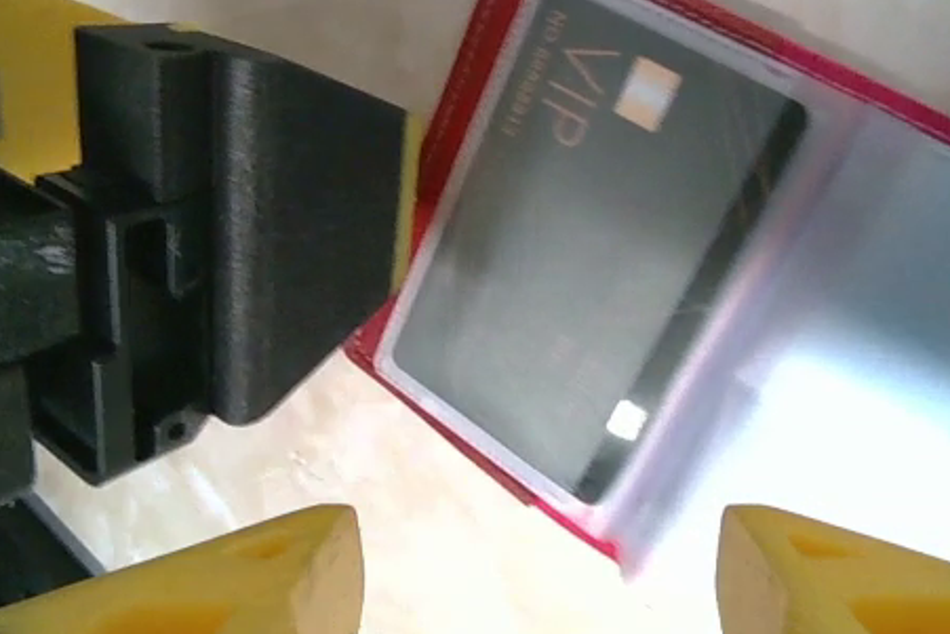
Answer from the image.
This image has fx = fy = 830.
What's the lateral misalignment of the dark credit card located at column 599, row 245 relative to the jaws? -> Something like 12 millimetres right.
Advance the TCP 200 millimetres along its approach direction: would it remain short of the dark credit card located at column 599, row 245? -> no
